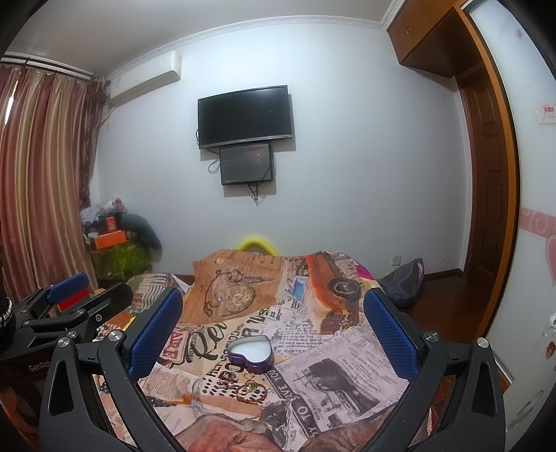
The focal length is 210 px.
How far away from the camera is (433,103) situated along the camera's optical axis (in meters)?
1.264

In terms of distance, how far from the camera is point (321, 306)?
2.372ft

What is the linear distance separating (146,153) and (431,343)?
2121 mm

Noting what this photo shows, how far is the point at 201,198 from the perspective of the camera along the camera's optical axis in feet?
5.504

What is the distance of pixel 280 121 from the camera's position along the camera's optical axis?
1427 mm

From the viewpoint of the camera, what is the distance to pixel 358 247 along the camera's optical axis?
5.371 feet

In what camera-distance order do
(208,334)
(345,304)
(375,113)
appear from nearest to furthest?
1. (208,334)
2. (345,304)
3. (375,113)

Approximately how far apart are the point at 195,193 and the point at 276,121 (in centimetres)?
86.1

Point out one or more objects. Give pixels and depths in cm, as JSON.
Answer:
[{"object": "bag", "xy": [404, 281], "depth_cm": 134.7}]

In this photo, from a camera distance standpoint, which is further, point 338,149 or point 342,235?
point 342,235

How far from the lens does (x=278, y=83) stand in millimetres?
1422

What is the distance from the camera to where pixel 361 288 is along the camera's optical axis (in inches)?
30.92

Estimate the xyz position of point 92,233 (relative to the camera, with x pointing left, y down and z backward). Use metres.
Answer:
(1.506, 0.035, -1.355)

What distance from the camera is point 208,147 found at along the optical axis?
1578 mm

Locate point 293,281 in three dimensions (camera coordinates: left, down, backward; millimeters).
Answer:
(-95, 214, -874)

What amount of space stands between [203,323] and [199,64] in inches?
78.43

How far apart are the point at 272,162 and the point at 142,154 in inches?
48.00
